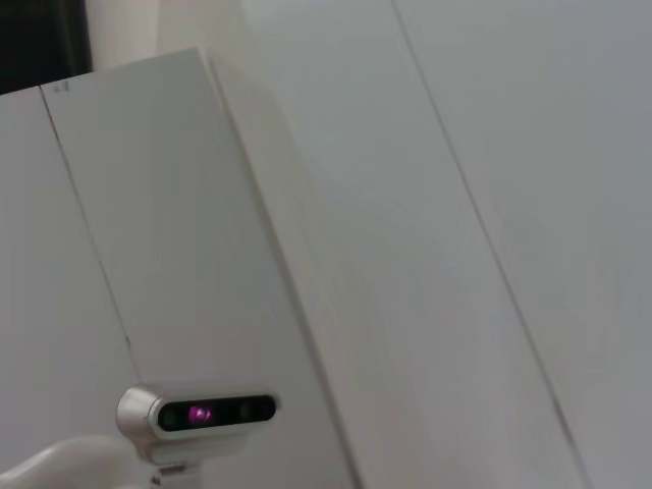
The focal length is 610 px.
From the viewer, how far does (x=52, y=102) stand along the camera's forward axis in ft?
4.360

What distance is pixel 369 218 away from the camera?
900 mm

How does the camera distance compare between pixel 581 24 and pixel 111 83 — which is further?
pixel 111 83

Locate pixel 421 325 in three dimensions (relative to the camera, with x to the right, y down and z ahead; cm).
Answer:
(12.3, 10.9, 85.9)

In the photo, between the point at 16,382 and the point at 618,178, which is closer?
the point at 618,178

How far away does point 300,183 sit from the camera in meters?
1.117

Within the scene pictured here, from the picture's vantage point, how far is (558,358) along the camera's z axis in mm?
627

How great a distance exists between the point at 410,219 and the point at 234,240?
0.676m

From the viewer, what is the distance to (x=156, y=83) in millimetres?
1385

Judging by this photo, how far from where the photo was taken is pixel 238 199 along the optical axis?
1.401m

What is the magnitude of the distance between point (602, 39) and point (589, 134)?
0.076 meters

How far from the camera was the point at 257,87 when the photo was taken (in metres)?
1.157

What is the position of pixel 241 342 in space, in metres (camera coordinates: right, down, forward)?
(-0.202, 0.212, 1.369)

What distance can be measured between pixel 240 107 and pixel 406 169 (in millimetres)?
635

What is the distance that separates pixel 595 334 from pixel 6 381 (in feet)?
3.729

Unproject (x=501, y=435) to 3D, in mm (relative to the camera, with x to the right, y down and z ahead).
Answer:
(206, 231, 761)

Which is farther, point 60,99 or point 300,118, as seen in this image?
point 60,99

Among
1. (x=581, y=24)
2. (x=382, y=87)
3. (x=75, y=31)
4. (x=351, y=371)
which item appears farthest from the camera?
(x=75, y=31)

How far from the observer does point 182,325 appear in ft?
4.406

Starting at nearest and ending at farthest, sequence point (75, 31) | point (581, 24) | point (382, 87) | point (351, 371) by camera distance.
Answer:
point (581, 24) < point (382, 87) < point (351, 371) < point (75, 31)

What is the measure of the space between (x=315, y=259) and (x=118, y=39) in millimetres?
1382

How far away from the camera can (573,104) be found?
507mm

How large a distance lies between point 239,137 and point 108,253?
1.253ft
